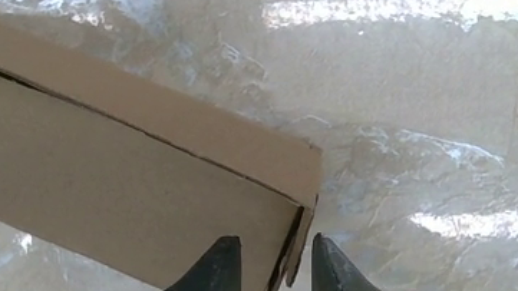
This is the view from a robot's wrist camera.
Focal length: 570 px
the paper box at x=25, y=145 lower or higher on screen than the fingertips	higher
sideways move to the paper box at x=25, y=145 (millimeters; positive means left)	+81
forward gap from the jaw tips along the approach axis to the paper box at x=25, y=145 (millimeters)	43
